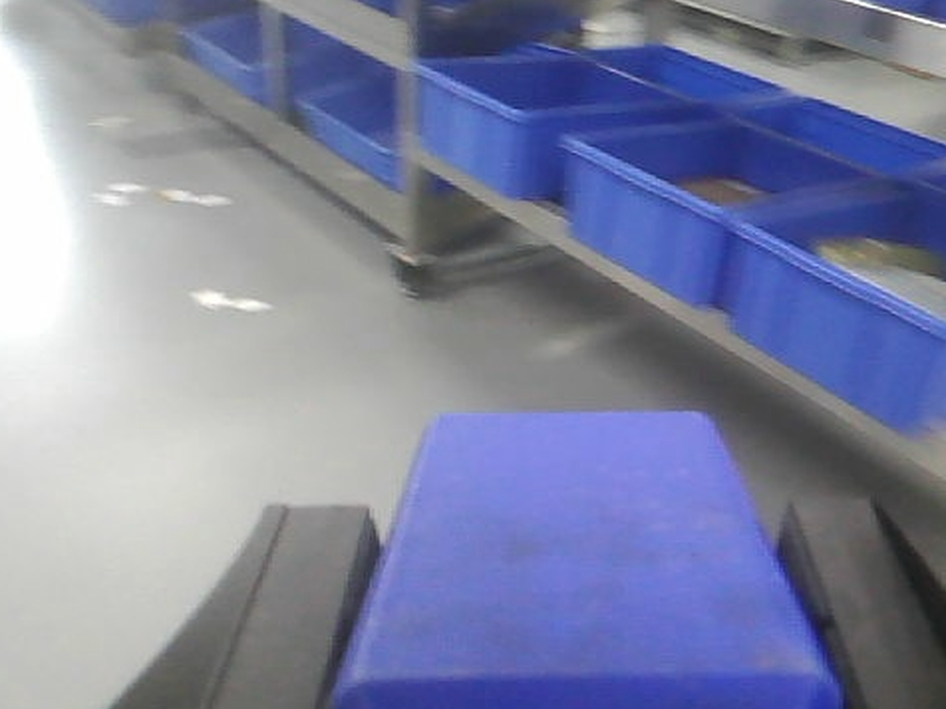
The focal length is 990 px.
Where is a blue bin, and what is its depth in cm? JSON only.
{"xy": [583, 632], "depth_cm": 9.0}
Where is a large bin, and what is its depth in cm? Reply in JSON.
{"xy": [913, 364], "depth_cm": 125.1}
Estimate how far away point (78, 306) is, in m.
2.082
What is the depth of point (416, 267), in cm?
228.3
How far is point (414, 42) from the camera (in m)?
2.058
